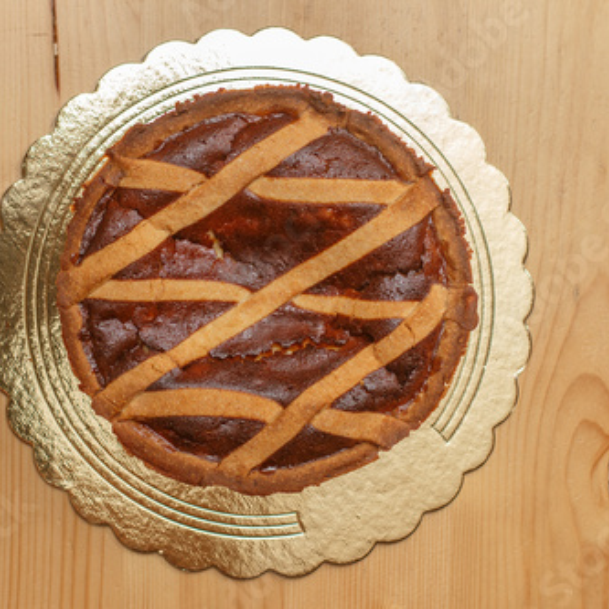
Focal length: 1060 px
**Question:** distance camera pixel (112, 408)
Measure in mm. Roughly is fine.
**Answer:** Pixel (112, 408) sits about 609 millimetres away.

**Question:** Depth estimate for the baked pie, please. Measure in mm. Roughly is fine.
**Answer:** Somewhere near 603 millimetres.

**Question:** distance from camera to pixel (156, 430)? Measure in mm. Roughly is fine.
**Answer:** Close to 612 millimetres.

